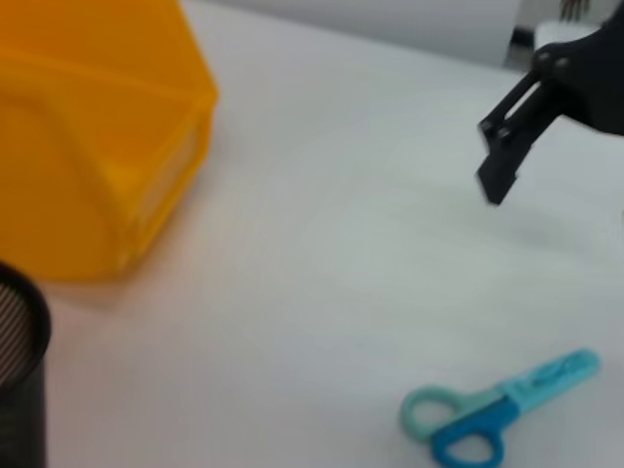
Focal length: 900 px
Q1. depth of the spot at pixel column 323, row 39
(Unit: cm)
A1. It's about 74.6cm away.

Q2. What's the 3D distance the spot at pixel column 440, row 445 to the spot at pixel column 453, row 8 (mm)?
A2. Best guess: 480mm.

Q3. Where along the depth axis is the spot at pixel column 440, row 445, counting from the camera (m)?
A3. 0.391m from the camera.

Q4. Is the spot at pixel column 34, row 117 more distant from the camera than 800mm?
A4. No

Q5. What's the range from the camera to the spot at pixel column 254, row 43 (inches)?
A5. Approximately 28.3in.

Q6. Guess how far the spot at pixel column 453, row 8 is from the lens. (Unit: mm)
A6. I'd say 771mm.

